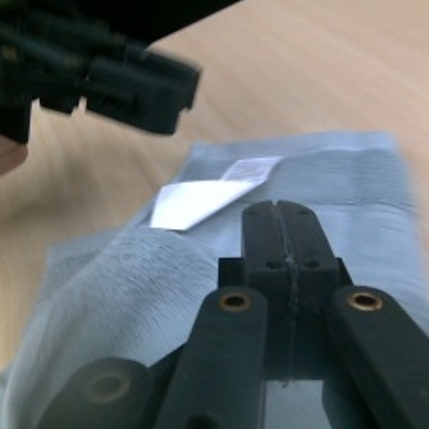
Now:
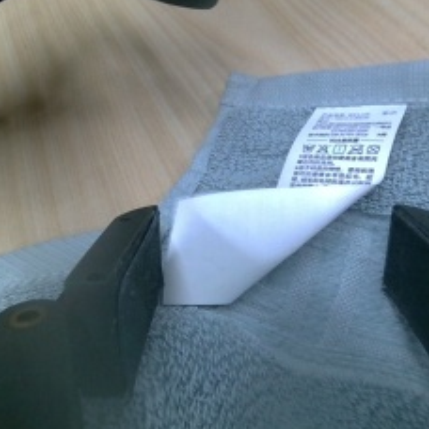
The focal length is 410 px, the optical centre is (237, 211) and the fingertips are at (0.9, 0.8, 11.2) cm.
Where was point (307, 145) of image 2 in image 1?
[232, 176]
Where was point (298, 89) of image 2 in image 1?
[228, 150]
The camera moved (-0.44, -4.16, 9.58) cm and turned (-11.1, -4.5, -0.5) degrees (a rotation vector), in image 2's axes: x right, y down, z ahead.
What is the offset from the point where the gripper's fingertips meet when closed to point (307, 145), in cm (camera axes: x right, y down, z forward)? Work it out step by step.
Same point in image 1: (232, 176)
Lens distortion: small
With the camera's turn undone = (232, 176) rotated by (11.1, 4.5, 0.5) degrees = (265, 93)
Disparity in y = 93 − 145 = -52 px
Pixels from centre = 93 − 211 = -118 px
Depth = (focal length × move down − pixels from centre × move ahead) / disparity = (410 × (-4.16) − (-118) × 9.58) / (-52) = (-1705.6 − (-1130.44)) / (-52) = -575.16 / (-52) = 11.1 cm
Right of the camera = (x − centre x) × depth / focal length = (307 − 237) × 11.1 / 410 = 1.9 cm
Down from the camera = (y − centre y) × depth / focal length = (145 − 211) × 11.1 / 410 = -1.8 cm
From the fingertips = (right, down, depth) − fingertips = (1.9, -1.8, 11.1) − (0.9, 0.8, 11.2) = (1.0, -2.6, -0.1) cm
Between the fingers? no
